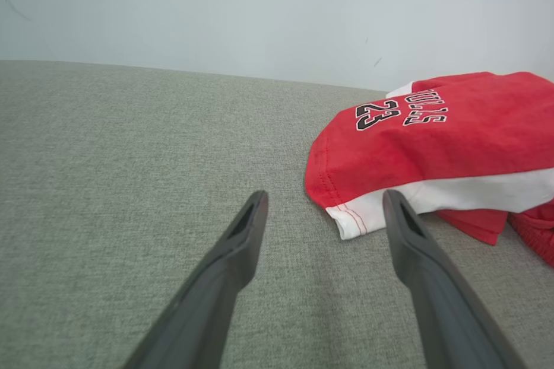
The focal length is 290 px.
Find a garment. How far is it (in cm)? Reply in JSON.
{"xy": [478, 141], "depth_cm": 16.2}
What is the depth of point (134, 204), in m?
0.162
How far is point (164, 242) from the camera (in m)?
0.150
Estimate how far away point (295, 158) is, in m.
0.223
